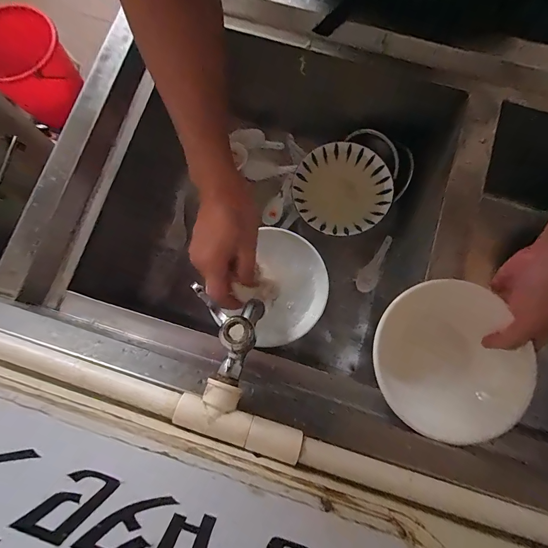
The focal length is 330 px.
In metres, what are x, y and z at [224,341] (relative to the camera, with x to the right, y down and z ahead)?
(-0.038, 0.052, 0.253)

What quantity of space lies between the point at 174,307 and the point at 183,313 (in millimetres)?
24

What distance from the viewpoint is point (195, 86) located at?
0.34m

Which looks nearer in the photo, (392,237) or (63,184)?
(63,184)

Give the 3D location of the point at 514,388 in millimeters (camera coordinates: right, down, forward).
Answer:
(259, 124, 353)

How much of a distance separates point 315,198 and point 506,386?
46.1 cm

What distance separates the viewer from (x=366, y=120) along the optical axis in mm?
690

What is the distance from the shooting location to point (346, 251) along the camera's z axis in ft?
2.23

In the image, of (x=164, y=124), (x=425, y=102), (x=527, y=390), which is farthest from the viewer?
(x=425, y=102)

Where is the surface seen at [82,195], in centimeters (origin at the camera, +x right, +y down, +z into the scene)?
(-26.0, -10.6, 44.5)

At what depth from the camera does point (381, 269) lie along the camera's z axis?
2.105 feet

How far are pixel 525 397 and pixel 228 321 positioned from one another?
1.076ft

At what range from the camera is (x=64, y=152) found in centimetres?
43.6

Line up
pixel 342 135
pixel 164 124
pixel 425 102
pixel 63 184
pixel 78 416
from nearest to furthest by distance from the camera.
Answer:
pixel 78 416, pixel 63 184, pixel 164 124, pixel 425 102, pixel 342 135

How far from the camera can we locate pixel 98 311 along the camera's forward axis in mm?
431

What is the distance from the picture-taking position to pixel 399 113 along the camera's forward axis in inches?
26.08

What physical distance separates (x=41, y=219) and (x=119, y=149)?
0.14 m

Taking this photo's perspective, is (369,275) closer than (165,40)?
No

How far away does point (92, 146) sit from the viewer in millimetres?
449

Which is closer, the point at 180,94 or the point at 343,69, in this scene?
the point at 180,94

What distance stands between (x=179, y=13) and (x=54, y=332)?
328mm

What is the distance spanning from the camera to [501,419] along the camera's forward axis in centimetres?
34.7

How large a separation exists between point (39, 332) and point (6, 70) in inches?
41.88
